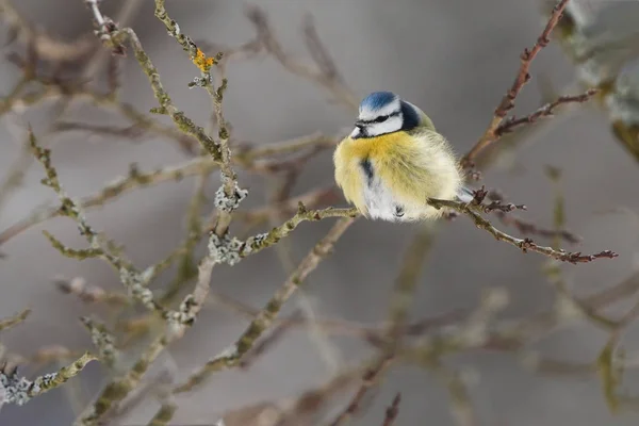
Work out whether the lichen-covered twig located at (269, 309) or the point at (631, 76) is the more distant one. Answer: It would be the point at (631, 76).
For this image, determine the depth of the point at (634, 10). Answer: The depth is 67.0 cm.
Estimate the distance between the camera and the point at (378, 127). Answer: Maybe 55.0 cm.
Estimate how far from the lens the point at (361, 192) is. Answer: 53.5 cm or so.
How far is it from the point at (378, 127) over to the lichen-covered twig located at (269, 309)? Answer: Estimated: 11.2 cm.
